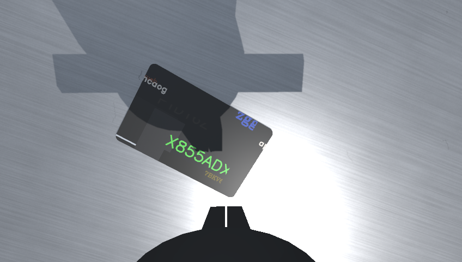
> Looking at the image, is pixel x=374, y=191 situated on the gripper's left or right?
right
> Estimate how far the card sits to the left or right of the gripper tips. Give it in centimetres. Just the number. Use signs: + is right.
-2.1
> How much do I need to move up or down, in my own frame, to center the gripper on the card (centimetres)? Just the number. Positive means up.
+3.5
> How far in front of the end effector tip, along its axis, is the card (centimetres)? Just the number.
4.2
